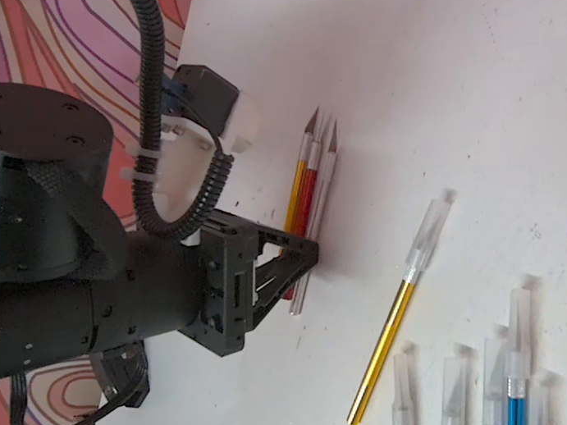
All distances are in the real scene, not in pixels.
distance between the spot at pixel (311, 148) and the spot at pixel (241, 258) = 14.0 cm
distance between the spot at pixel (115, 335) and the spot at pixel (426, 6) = 26.6 cm
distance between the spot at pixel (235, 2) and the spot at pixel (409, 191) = 37.3 cm
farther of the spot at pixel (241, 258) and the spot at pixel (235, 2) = The spot at pixel (235, 2)
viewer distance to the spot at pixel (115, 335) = 32.8 cm
